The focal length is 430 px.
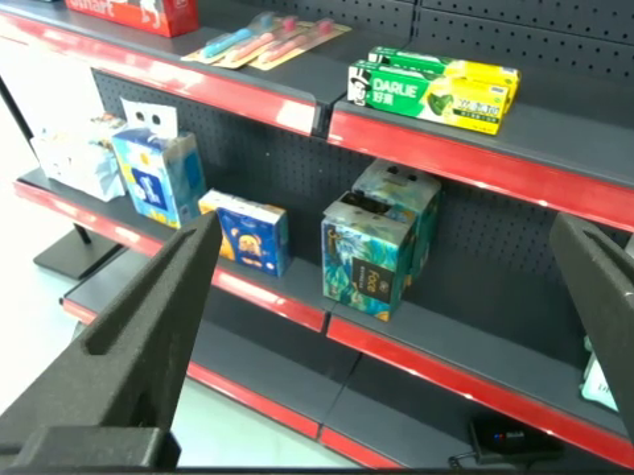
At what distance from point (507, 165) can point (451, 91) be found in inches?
4.08

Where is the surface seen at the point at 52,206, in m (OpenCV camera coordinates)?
(-0.593, -0.069, 1.035)

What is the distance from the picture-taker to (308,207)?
998 mm

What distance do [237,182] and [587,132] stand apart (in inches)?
30.40

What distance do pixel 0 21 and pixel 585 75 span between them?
920 millimetres

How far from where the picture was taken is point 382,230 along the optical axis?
0.658 meters

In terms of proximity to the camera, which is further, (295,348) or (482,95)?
(295,348)

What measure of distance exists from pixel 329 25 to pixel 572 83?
0.382m

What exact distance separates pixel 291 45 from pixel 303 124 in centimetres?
17.9

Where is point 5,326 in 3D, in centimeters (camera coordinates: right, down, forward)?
(-87.8, 25.5, 131.0)

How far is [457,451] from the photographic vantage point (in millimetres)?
939

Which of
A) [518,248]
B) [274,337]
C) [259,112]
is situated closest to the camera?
[259,112]

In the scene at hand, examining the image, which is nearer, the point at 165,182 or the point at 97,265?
the point at 165,182

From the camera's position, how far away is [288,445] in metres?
1.030

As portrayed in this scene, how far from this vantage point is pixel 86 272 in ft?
4.631

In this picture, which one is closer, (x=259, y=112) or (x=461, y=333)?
(x=259, y=112)

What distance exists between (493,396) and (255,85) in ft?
1.926

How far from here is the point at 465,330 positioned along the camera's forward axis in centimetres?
75.1

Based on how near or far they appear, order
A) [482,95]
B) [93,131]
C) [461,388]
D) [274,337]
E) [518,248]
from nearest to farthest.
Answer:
[482,95] < [461,388] < [518,248] < [93,131] < [274,337]

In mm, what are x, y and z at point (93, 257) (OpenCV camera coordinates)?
(-705, 67, 1447)

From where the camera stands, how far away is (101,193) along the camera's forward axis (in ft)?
3.196

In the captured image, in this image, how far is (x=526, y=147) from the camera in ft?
1.461

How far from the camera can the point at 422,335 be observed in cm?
73.8
